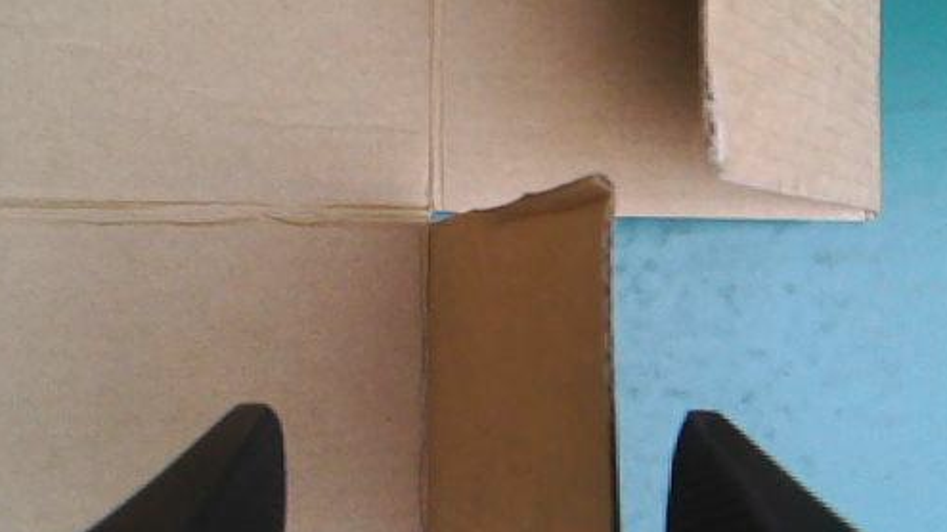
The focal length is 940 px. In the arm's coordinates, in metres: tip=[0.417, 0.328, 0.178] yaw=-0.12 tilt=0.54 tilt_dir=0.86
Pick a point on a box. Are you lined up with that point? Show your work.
Box: pixel (184, 81)
Spot straight below the gripper: (352, 407)
Error right in the picture ≈ -0.037 m
Error up in the picture ≈ 0.066 m
Picture right, in the arm's axes = (cos(yaw), sin(yaw)) = (cos(-0.12), sin(-0.12)) = (0.993, -0.120)
Picture up, in the arm's axes = (-sin(yaw), cos(yaw)) = (0.120, 0.993)
Move = error right · picture right + error up · picture up = -0.037 · (0.993, -0.120) + 0.066 · (0.120, 0.993) = (-0.029, 0.070) m
Goal = tip + move = (0.417, 0.328) + (-0.029, 0.070) = (0.388, 0.398) m
Length of the move = √((-0.029)² + 0.070²) = 0.076 m
Lined up (within 0.02 m)? 0.076 ≥ 0.02, so no
